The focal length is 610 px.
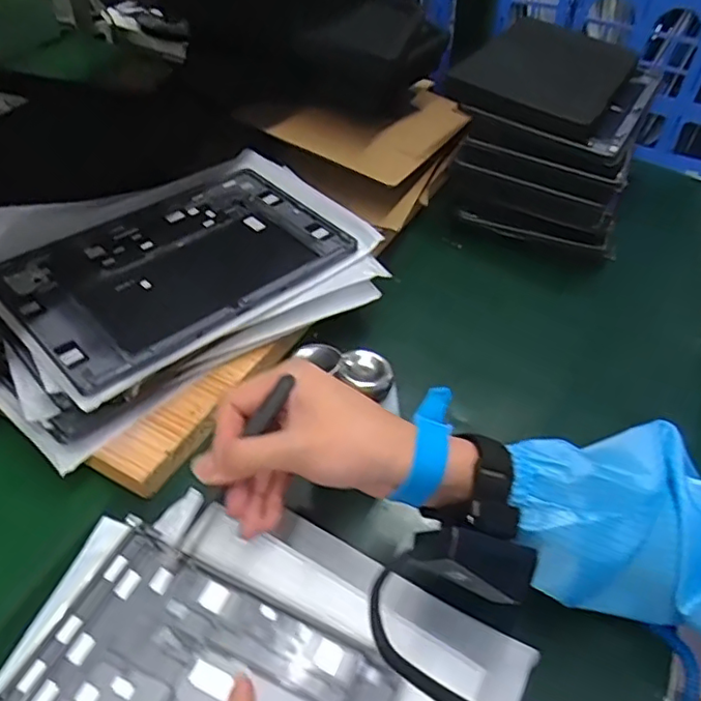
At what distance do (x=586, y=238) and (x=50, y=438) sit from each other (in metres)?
0.527

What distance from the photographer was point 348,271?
52.6cm

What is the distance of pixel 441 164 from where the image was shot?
645mm

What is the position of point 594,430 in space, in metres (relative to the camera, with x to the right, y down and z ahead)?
(0.270, 0.088, 0.655)

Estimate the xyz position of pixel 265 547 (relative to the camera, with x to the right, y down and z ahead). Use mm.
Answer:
(-50, 118, 370)

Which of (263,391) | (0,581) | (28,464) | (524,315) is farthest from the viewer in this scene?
(524,315)

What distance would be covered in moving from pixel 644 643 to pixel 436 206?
1.521ft

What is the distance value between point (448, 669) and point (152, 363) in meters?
0.278

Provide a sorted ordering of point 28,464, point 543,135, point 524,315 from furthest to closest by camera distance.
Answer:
point 524,315, point 543,135, point 28,464

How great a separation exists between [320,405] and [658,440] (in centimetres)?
22.2

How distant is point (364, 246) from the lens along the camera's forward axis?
542mm

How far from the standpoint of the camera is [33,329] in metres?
0.461

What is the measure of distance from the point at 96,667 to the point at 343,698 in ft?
0.423

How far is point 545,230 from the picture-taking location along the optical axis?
0.644 m

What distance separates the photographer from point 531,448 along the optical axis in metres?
0.370

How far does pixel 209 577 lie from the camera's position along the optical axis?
1.186 ft

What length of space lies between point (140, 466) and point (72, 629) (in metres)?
0.117

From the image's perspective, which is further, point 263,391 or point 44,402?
point 44,402

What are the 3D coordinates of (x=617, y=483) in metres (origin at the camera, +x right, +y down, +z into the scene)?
(0.155, 0.077, 0.344)

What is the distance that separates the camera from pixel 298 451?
328 mm

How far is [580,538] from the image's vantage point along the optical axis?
13.56 inches

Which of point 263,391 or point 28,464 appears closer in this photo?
point 263,391

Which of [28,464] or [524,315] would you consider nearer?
[28,464]
